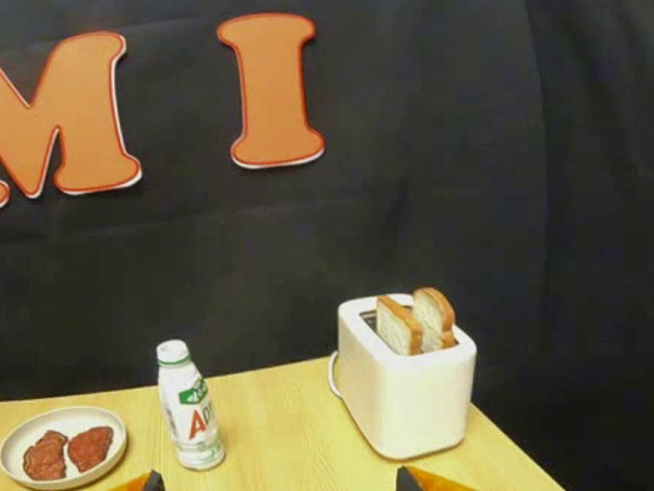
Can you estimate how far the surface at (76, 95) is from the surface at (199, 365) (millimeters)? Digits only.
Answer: 616
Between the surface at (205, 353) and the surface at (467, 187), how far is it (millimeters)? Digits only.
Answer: 632
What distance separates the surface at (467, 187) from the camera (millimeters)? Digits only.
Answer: 919
